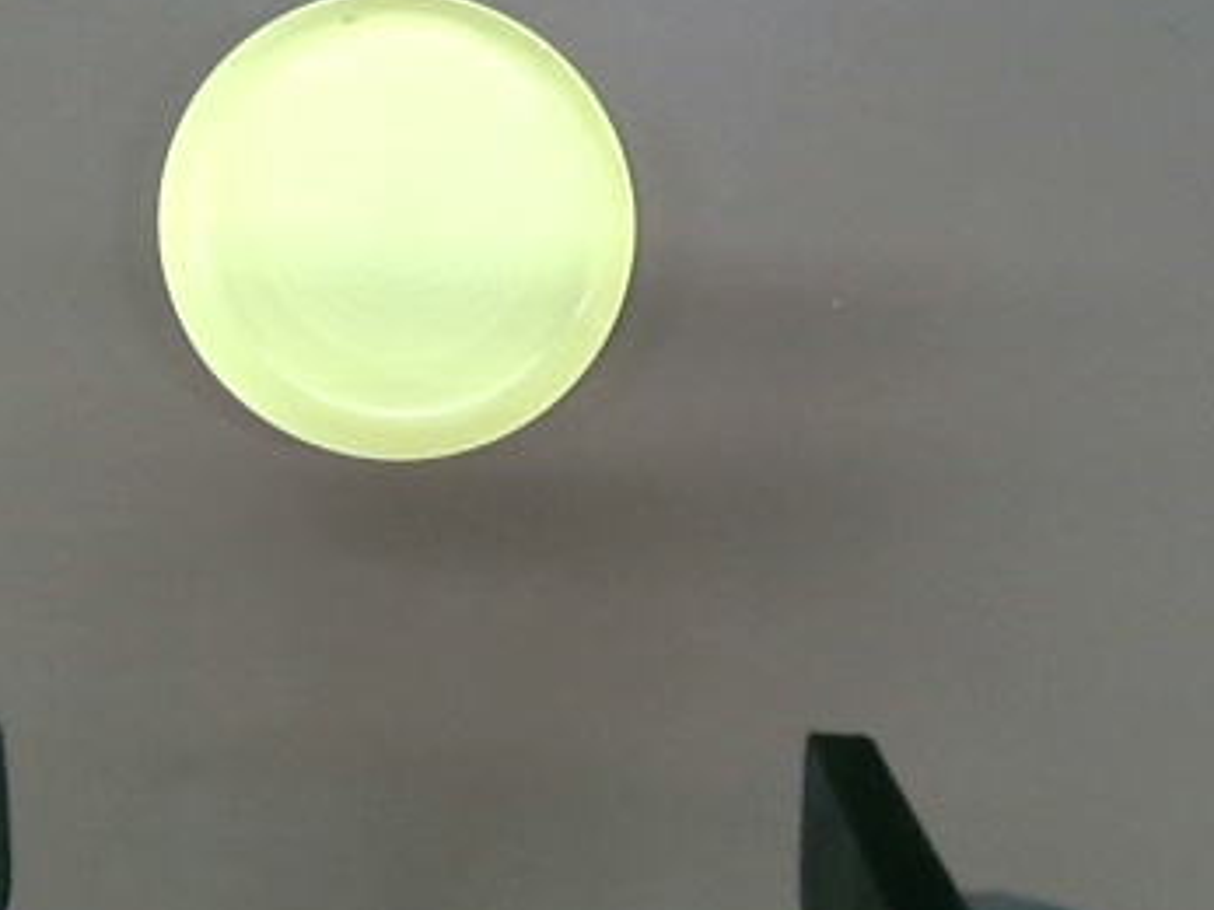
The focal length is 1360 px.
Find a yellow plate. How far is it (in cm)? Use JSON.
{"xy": [400, 208], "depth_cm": 54.0}
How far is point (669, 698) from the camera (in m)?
0.574
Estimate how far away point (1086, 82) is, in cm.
53.5
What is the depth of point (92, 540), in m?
0.566
